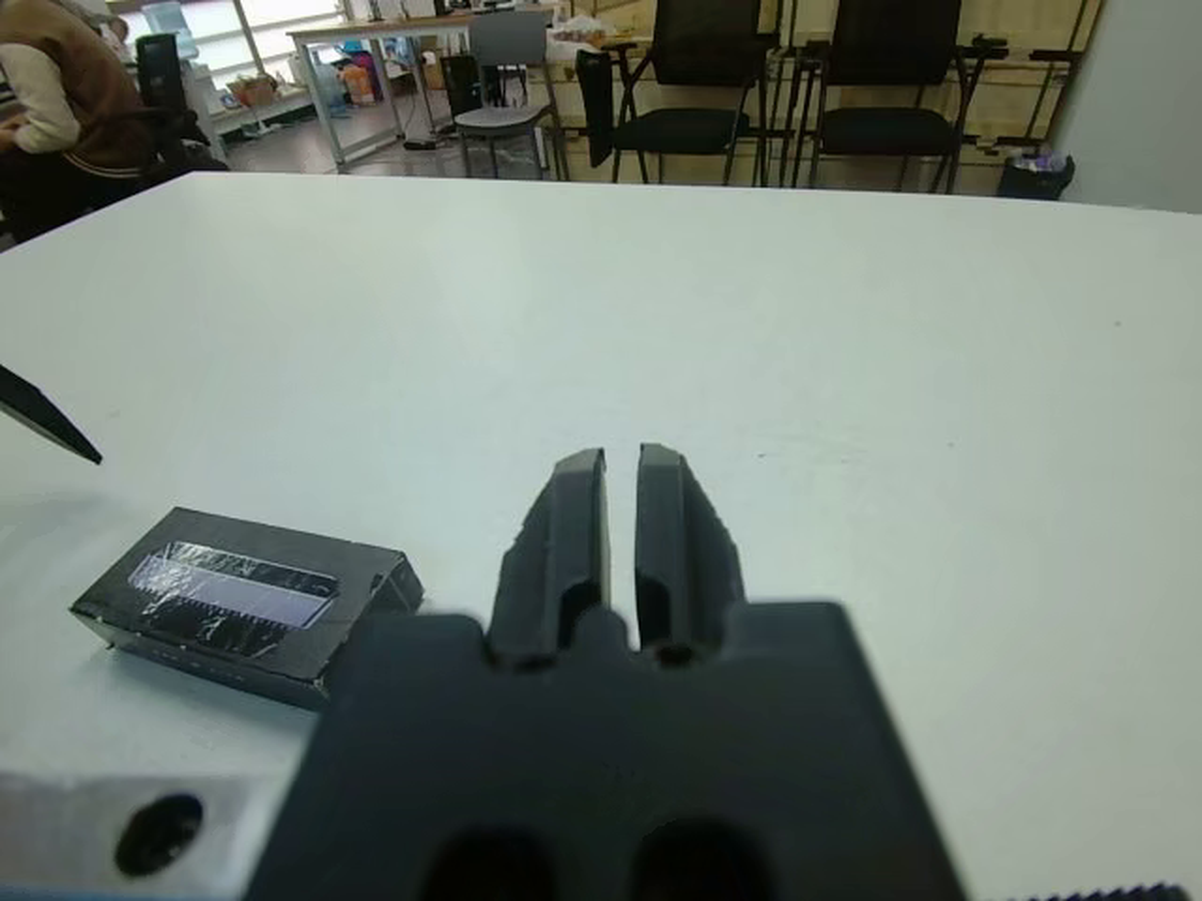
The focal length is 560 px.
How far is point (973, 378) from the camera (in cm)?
31.5
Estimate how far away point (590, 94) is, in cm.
215.4
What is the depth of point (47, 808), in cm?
17.4
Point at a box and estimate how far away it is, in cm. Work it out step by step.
Pixel: (245, 605)
Endpoints: (230, 684), (262, 524)
Size in the image = √((262 - 230)² + (684 - 524)²) = 163 px
Real size ≈ 6.3 cm
Distance = focal length · real size / size in the image = 560 · 6.3 / 163 = 21.6 cm
